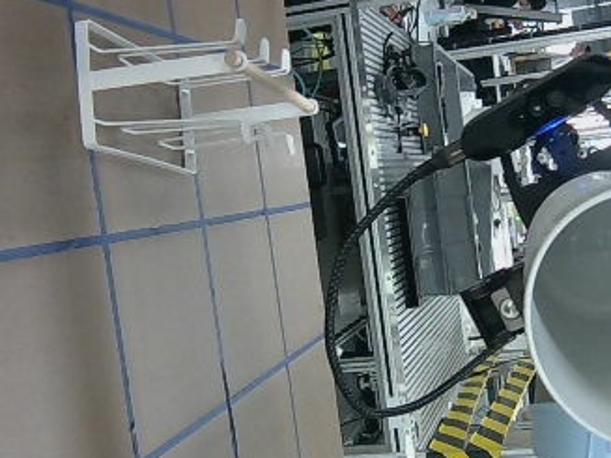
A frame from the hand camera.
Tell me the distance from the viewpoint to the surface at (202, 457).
Around 1.058 m
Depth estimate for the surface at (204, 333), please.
Around 1.101 m
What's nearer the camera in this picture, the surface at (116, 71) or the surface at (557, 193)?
The surface at (557, 193)
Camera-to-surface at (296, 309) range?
Around 1.433 m
